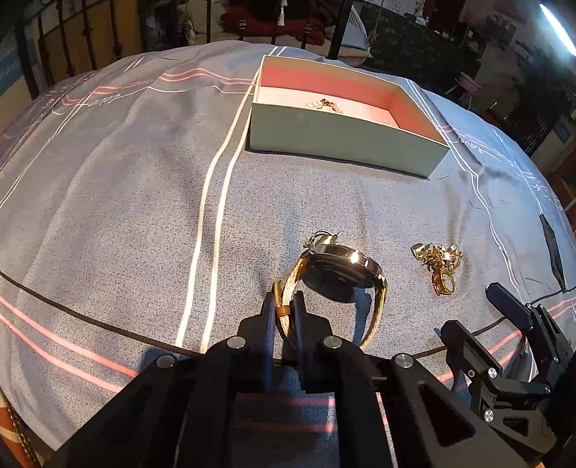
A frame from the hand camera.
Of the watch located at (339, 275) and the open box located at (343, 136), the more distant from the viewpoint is the open box.
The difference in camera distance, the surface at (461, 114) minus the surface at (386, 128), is 207 mm.
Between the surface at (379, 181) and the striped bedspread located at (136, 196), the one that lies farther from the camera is the surface at (379, 181).
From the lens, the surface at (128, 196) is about 142 mm away.
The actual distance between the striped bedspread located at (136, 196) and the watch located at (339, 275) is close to 151 mm.
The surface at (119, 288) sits 107 mm from the camera.
